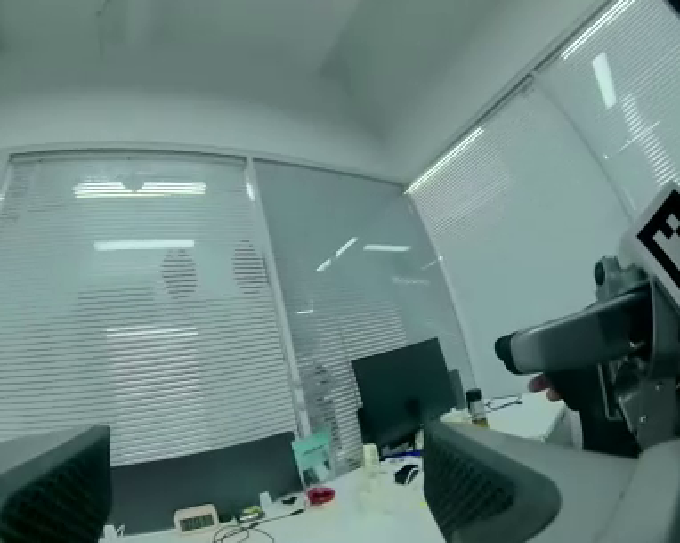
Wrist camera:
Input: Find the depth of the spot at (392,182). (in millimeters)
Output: roughly 2144 mm
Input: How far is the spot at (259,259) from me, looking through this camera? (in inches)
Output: roughly 48.8 in
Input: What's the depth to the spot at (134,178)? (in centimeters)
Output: roughly 103.1 cm
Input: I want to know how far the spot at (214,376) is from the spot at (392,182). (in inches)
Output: roughly 74.4 in
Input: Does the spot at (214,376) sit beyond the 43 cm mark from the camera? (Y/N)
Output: Y
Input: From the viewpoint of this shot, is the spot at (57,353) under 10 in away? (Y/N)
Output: N
